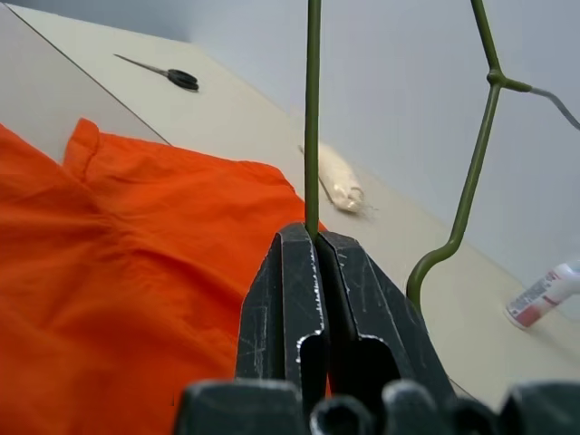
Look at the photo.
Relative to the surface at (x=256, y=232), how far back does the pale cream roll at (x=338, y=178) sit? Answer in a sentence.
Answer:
Depth-wise, the pale cream roll at (x=338, y=178) exceeds the surface at (x=256, y=232) by 201 mm.
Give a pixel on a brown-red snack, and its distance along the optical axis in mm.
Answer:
There isn't a brown-red snack in this view.
